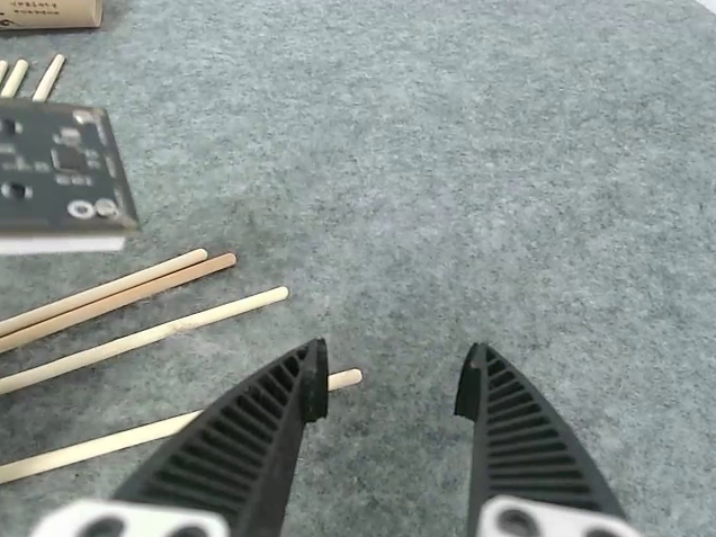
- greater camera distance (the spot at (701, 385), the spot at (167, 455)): the spot at (701, 385)
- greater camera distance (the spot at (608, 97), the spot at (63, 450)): the spot at (608, 97)
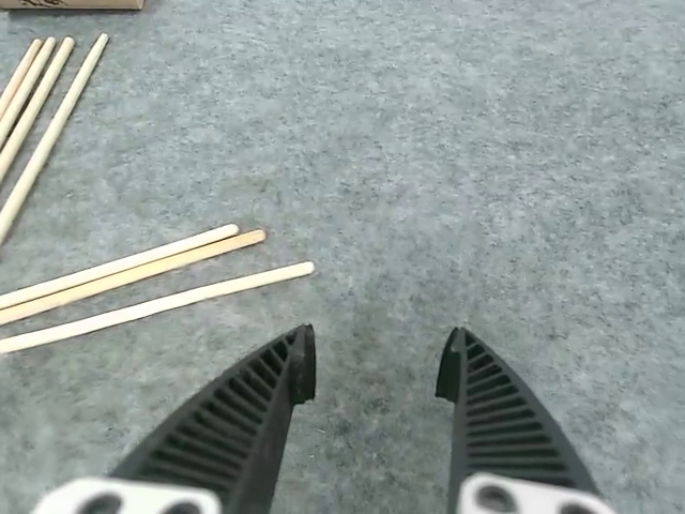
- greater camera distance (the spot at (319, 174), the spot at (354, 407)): the spot at (319, 174)
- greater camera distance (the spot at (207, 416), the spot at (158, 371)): the spot at (158, 371)
